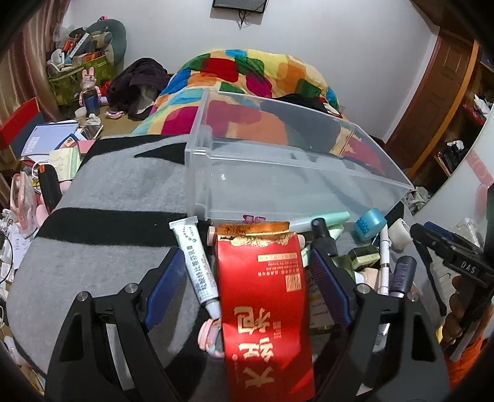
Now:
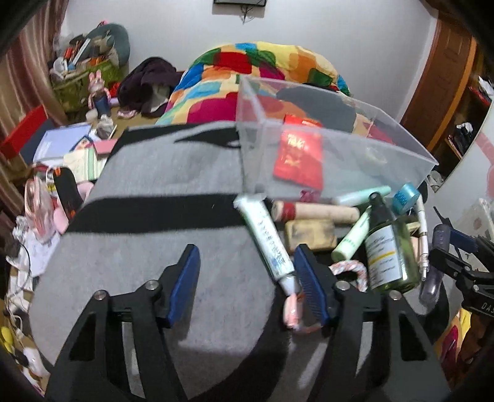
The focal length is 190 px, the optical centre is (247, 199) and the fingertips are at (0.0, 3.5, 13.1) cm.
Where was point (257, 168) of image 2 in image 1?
[193, 191]
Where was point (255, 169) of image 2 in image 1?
[191, 192]
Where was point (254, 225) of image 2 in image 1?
[184, 249]
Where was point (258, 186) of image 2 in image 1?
[197, 208]
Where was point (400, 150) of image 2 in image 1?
[364, 175]
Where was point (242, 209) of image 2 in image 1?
[176, 231]
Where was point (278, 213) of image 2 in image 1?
[209, 238]
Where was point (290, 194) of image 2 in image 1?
[234, 217]
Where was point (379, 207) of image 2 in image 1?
[322, 240]
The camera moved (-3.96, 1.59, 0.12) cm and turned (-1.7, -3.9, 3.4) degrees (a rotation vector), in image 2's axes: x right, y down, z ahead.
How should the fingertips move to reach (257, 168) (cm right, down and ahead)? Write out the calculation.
Same point in image 1: (193, 191)
Lens distortion: small
With the camera's turn undone = (193, 191) rotated by (1.7, 3.9, -3.4) degrees = (206, 188)
Disparity in x = 206 - 257 = -51 px
Pixels from centre = 206 - 247 = -41 px
Depth = (focal length × move right - pixels from centre × move ahead) / disparity = (190 × (-3.96) - (-41) × 0.12) / (-51) = (-752.4 - (-4.92)) / (-51) = -747.48 / (-51) = 14.7 cm
Right of the camera = (x - centre x) × depth / focal length = (257 - 247) × 14.7 / 190 = 0.8 cm
Down from the camera = (y - centre y) × depth / focal length = (168 - 199) × 14.7 / 190 = -2.4 cm
From the fingertips = (right, down, depth) - fingertips = (0.8, -2.4, 14.7) - (0.0, 3.5, 13.1) = (0.8, -5.9, 1.6) cm
If I closed now, would that point be between the fingertips? no
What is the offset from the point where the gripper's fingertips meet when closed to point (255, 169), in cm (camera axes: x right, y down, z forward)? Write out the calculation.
Same point in image 1: (191, 192)
Lens distortion: small
With the camera's turn undone = (191, 192) rotated by (1.7, 3.9, -3.4) degrees = (204, 189)
Disparity in x = 204 - 255 = -51 px
Pixels from centre = 204 - 247 = -43 px
Depth = (focal length × move right - pixels from centre × move ahead) / disparity = (190 × (-3.96) - (-43) × 0.12) / (-51) = (-752.4 - (-5.16)) / (-51) = -747.24 / (-51) = 14.7 cm
Right of the camera = (x - centre x) × depth / focal length = (255 - 247) × 14.7 / 190 = 0.6 cm
Down from the camera = (y - centre y) × depth / focal length = (169 - 199) × 14.7 / 190 = -2.3 cm
From the fingertips = (right, down, depth) - fingertips = (0.6, -2.3, 14.7) - (0.0, 3.5, 13.1) = (0.6, -5.8, 1.6) cm
If I closed now, would that point be between the fingertips? no
